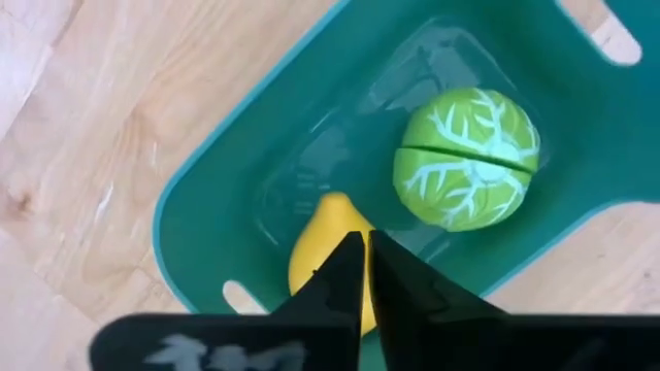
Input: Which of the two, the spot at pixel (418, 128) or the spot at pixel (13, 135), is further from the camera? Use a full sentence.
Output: When the spot at pixel (418, 128) and the spot at pixel (13, 135) are compared by camera distance, the farther is the spot at pixel (13, 135).
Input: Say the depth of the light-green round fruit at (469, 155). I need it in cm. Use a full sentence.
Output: The estimated depth of the light-green round fruit at (469, 155) from the camera is 10.7cm.
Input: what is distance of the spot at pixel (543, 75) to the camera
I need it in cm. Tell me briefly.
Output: The spot at pixel (543, 75) sits 12.4cm from the camera.
